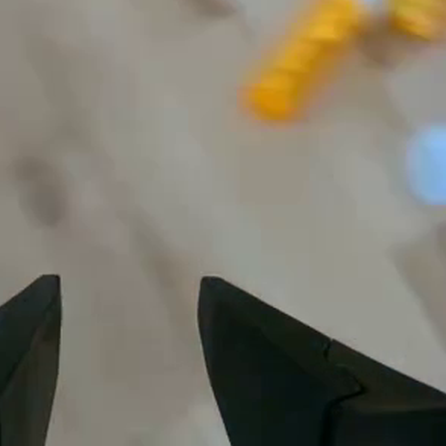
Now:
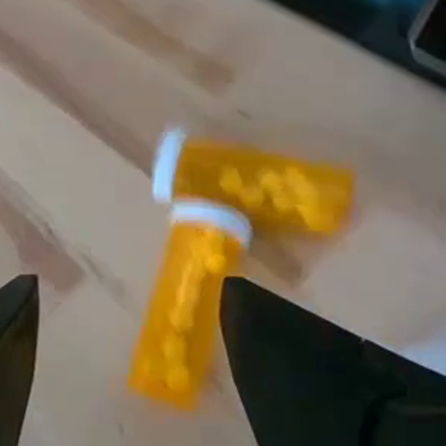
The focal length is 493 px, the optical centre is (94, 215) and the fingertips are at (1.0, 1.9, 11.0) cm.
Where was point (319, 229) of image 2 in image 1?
[421, 34]
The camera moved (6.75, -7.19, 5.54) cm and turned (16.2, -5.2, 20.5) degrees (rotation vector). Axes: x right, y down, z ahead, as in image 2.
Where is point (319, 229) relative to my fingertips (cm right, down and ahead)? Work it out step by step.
In image 1: (421, 34)
Lens distortion: small
Without the rotation = (421, 34) rotated by (-16.2, 5.2, -20.5) degrees = (395, 68)
Parallax in y = 68 − 229 = -161 px
Pixels from centre = 68 − 215 = -147 px
Depth = (focal length × move down − pixels from centre × move ahead) ÷ parallax = (493 × (-7.19) − (-147) × 5.54) ÷ (-161) = (-3544.67 − (-814.38)) ÷ (-161) = -2730.29 ÷ (-161) = 17.0 cm
Right of the camera = (x − centre x) × depth ÷ focal length = (319 − 94) × 17.0 ÷ 493 = 7.8 cm
Down from the camera = (y − centre y) × depth ÷ focal length = (229 − 215) × 17.0 ÷ 493 = 0.5 cm
From the fingertips = (right, down, depth) − fingertips = (7.8, 0.5, 17.0) − (1.0, 1.9, 11.0) = (6.8, -1.4, 6.0) cm
Would closing now pinch that exact spot? no
